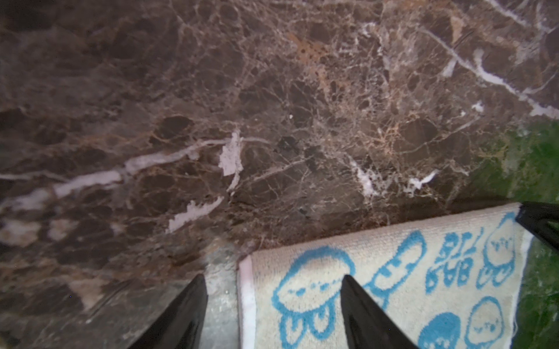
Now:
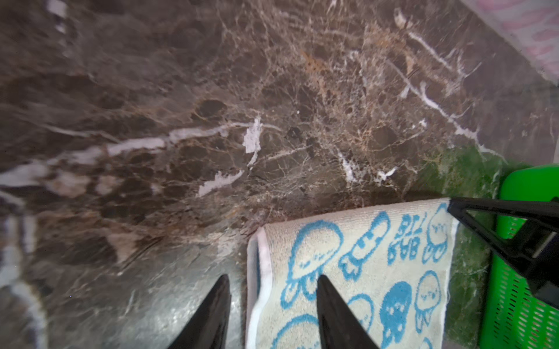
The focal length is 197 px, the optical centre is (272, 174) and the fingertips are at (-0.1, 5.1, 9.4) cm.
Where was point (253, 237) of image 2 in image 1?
[239, 271]
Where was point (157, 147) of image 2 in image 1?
[113, 181]
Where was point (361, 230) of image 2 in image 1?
[382, 257]
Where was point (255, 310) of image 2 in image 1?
[245, 347]
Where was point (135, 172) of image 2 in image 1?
[90, 213]
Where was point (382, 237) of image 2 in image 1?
[415, 263]
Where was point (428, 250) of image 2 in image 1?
[486, 273]
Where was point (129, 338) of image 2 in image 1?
out of view
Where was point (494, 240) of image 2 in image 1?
out of view
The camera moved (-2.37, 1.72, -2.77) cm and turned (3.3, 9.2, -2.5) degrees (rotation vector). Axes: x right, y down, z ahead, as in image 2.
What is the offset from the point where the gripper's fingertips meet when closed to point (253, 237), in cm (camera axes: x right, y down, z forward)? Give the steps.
Match in image 1: (239, 271)
Lens distortion: small
With the camera's turn undone = (239, 271) rotated by (-3.3, -9.2, 2.5) degrees = (199, 288)
Shift in x = 199 - 253 = -54 px
Pixels from centre = 199 - 272 = -73 px
Depth = (focal length · move right - pixels from centre · move ahead) / shift = (197 · (-2.37) - (-73) · (-2.77)) / (-54) = (-466.89 - 202.21) / (-54) = -669.1 / (-54) = 12.4 cm
Right of the camera ≈ -1.2 cm
Down from the camera ≈ 3.8 cm
From the fingertips = (right, down, depth) - fingertips = (-1.2, 3.8, 12.4) - (-0.1, 5.1, 9.4) = (-1.1, -1.3, 3.0) cm
Would the fingertips close on that exact spot? no
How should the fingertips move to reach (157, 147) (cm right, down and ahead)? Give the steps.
Match in image 1: (113, 181)
Lens distortion: small
With the camera's turn undone = (113, 181) rotated by (-3.3, -9.2, 2.5) degrees = (51, 186)
Shift in x = 51 - 157 = -106 px
Pixels from centre = 51 - 272 = -221 px
Depth = (focal length · move right - pixels from centre · move ahead) / shift = (197 · (-2.37) - (-221) · (-2.77)) / (-106) = (-466.89 - 612.17) / (-106) = -1079.06 / (-106) = 10.2 cm
Right of the camera = (x - centre x) · depth / focal length = (157 - 272) · 10.2 / 197 = -6.0 cm
Down from the camera = (y - centre y) · depth / focal length = (147 - 174) · 10.2 / 197 = -1.4 cm
From the fingertips = (right, down, depth) - fingertips = (-6.0, -1.4, 10.2) - (-0.1, 5.1, 9.4) = (-5.9, -6.5, 0.8) cm
Would the fingertips close on that exact spot? no
